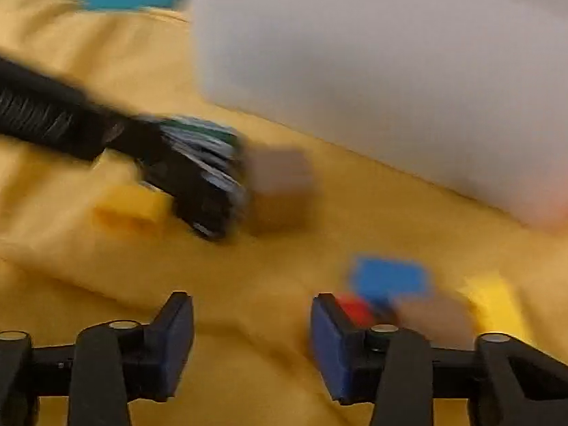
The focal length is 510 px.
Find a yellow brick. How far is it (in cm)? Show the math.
Position in the image: (128, 205)
Edge pixels: (96, 204), (171, 212)
Size in pixels = sqrt((171 - 96)**2 + (212 - 204)**2) = 75 px
Real size ~ 3.5 cm
Depth = focal length * real size / size in pixels = 510 * 3.5 / 75 = 23.8 cm
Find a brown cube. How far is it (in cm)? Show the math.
Position in the image: (279, 178)
Edge pixels: (279, 147), (281, 231)
Size in pixels = sqrt((281 - 279)**2 + (231 - 147)**2) = 84 px
Real size ~ 3.9 cm
Depth = focal length * real size / size in pixels = 510 * 3.9 / 84 = 23.7 cm
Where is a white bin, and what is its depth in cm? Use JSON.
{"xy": [476, 36], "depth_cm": 19.1}
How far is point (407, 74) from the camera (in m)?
0.223
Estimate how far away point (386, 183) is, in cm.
25.8
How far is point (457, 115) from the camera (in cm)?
22.3
